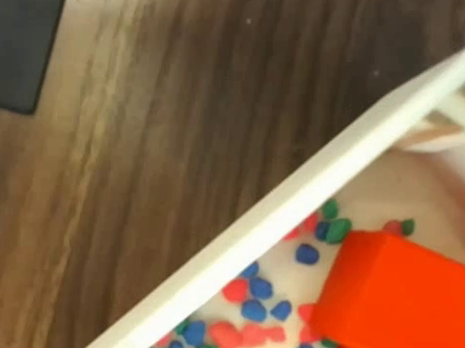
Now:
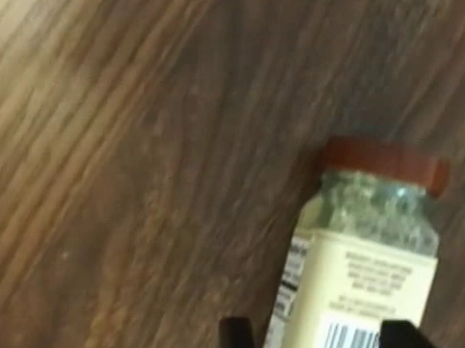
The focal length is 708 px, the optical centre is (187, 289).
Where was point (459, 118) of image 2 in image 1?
out of view
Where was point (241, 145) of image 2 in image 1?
out of view
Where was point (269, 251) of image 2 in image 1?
out of view
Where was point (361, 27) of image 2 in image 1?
out of view
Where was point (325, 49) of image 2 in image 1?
out of view
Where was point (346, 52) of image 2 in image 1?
out of view
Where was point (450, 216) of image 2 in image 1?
out of view
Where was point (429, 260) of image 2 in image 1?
out of view
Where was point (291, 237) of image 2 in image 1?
out of view
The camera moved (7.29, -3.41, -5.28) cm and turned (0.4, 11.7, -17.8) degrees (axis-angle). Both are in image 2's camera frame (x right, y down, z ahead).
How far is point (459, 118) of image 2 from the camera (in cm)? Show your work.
In image 1: out of view, so can't triangulate
Depth: about 27.7 cm
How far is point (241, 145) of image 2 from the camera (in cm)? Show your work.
In image 1: out of view, so can't triangulate
Depth: about 26.5 cm
